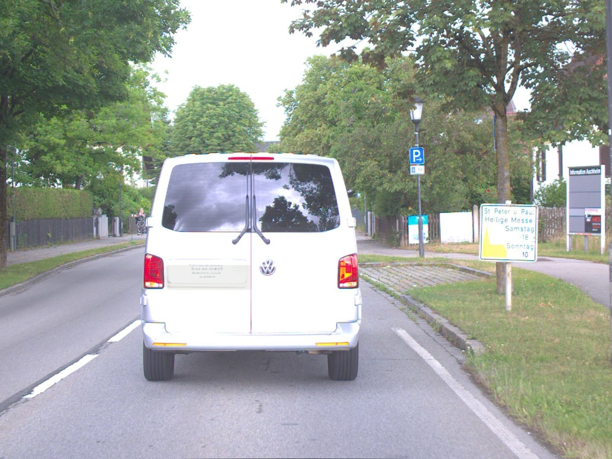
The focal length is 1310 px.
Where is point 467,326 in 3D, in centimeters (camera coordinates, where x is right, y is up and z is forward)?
(192, -115, 1568)

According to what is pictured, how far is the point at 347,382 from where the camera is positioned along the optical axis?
35.0 ft

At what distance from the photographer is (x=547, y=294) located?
2046 cm

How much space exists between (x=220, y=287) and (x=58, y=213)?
4283 centimetres

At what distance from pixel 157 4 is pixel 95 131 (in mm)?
38711

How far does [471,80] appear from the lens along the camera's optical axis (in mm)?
20120

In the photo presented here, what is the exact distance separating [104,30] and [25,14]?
2231mm

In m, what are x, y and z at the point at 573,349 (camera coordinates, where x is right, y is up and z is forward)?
(2.67, -1.19, 13.13)

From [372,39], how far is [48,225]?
106 ft

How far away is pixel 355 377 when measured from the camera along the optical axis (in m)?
10.8

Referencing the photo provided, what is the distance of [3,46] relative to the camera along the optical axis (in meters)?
20.6

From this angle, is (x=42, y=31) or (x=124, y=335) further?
(x=42, y=31)

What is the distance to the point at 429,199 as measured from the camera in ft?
133

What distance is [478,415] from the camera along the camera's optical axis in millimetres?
9649

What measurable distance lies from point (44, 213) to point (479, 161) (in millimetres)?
17587

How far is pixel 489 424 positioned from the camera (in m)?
9.26

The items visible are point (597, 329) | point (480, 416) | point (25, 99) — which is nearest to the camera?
point (480, 416)

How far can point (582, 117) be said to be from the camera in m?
18.0

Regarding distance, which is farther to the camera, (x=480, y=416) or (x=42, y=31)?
(x=42, y=31)

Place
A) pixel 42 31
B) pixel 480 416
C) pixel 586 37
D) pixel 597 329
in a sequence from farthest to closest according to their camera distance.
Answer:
pixel 42 31
pixel 586 37
pixel 597 329
pixel 480 416

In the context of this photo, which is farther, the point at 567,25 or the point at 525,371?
the point at 567,25

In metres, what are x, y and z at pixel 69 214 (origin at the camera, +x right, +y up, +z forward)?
(-9.83, 0.64, 54.33)

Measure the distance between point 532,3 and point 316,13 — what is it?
161 inches
